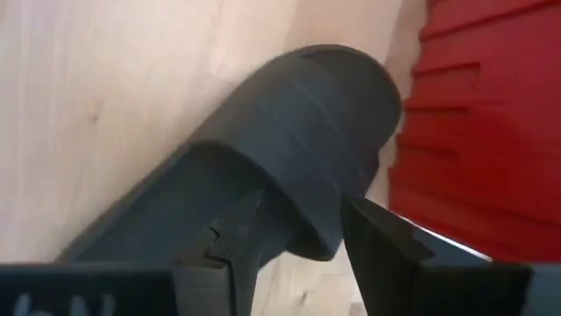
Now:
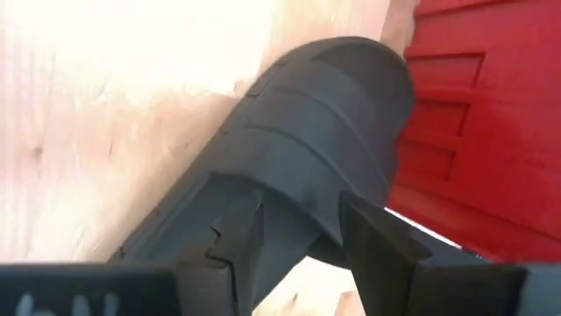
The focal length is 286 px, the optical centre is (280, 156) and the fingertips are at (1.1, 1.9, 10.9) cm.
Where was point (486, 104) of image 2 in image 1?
[483, 107]
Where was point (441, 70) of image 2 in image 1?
[443, 82]
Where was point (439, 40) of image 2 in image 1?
[441, 57]
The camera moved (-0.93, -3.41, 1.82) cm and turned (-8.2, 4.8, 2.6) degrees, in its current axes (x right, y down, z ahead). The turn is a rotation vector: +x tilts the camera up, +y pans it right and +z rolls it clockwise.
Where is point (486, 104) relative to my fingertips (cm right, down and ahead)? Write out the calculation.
Match in image 1: (483, 107)
Lens distortion: small
Corrected for the turn = (483, 107) rotated by (8.2, -4.8, -2.6) degrees = (452, 59)
Parallax in y = 59 - 104 = -45 px
Pixels from centre = 59 - 156 = -97 px
Depth = (focal length * move down - pixels from centre * move ahead) / parallax = (286 * (-3.41) - (-97) * 1.82) / (-45) = (-975.26 - (-176.54)) / (-45) = -798.72 / (-45) = 17.7 cm
Right of the camera ≈ 12.9 cm
Down from the camera ≈ -3.2 cm
Offset = (right, down, depth) - fingertips = (12.9, -3.2, 17.7) - (1.1, 1.9, 10.9) = (11.8, -5.1, 6.8) cm
Would closing now pinch that exact spot? no
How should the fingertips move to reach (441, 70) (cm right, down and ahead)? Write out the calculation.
Match in image 1: (443, 82)
Lens distortion: small
Corrected for the turn = (443, 82) rotated by (8.2, -4.8, -2.6) degrees = (415, 34)
Parallax in y = 34 - 70 = -36 px
Pixels from centre = 34 - 156 = -122 px
Depth = (focal length * move down - pixels from centre * move ahead) / parallax = (286 * (-3.41) - (-122) * 1.82) / (-36) = (-975.26 - (-222.04)) / (-36) = -753.22 / (-36) = 20.9 cm
Right of the camera ≈ 11.9 cm
Down from the camera ≈ -6.4 cm
Offset = (right, down, depth) - fingertips = (11.9, -6.4, 20.9) - (1.1, 1.9, 10.9) = (10.8, -8.3, 10.0) cm
Would closing now pinch that exact spot? no
